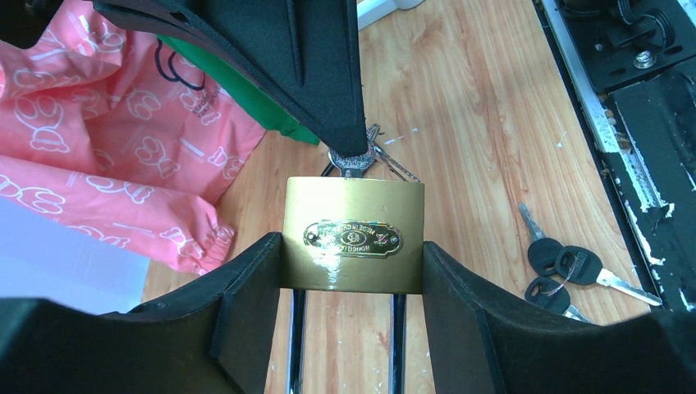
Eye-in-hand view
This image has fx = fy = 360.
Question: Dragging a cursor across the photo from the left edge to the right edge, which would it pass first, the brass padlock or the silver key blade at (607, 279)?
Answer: The brass padlock.

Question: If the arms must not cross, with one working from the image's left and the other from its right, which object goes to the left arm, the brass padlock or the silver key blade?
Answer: The brass padlock.

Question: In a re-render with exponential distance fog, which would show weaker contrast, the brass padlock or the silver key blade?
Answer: The silver key blade.

